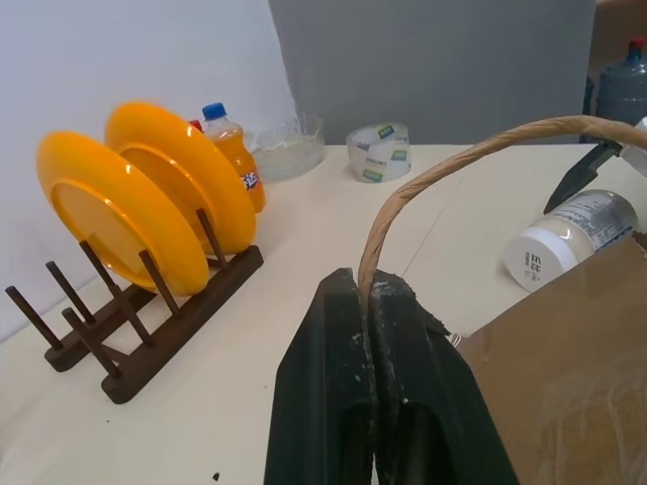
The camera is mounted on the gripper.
- How far away from the viewer does the spot at pixel (431, 273) sit?
1) 0.709 m
2) 0.380 m
- 2
- What's the camera depth reading for the spot at pixel (209, 377)?
1) 0.331 m
2) 0.070 m
3) 0.152 m
- 1
- How far back from the lens is the spot at pixel (63, 441)?
1) 2.540 m
2) 1.258 m
3) 0.623 m
4) 0.309 m
- 4
- How much extra distance from the camera does the spot at pixel (98, 347) have compared with the spot at pixel (299, 366)?
1) 0.177 m
2) 0.122 m
3) 0.258 m
- 3
